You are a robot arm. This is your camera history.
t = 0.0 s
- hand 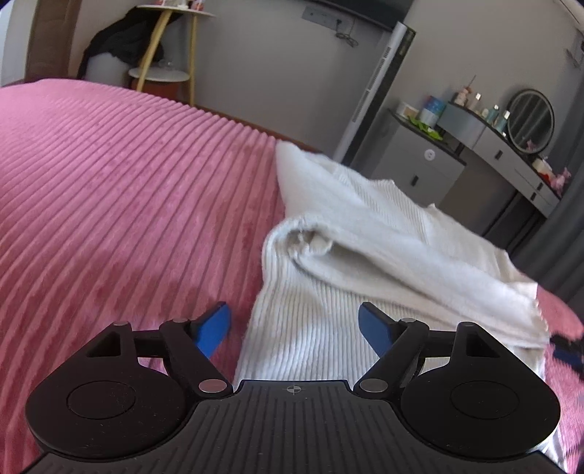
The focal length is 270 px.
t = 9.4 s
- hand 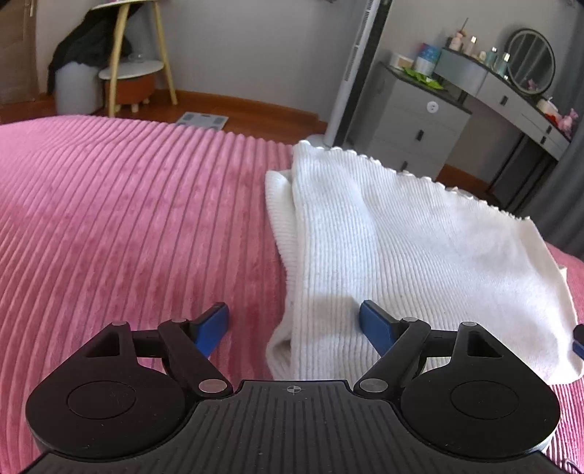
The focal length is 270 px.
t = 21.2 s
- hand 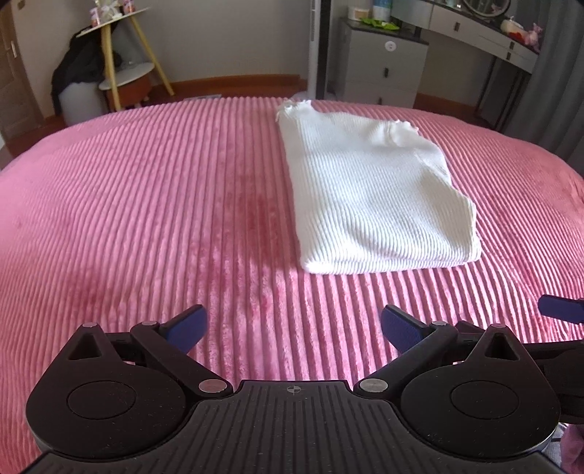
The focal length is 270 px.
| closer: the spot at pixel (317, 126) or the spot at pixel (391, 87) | The spot at pixel (317, 126) |
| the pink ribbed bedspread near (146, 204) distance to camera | 0.32 metres |
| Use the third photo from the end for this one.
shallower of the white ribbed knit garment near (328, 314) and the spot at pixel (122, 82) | The white ribbed knit garment near (328, 314) |
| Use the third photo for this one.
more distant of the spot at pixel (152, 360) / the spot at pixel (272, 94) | The spot at pixel (272, 94) |
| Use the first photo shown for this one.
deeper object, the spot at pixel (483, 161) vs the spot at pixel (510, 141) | The spot at pixel (483, 161) |
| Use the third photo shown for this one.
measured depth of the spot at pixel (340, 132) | 0.35 metres |
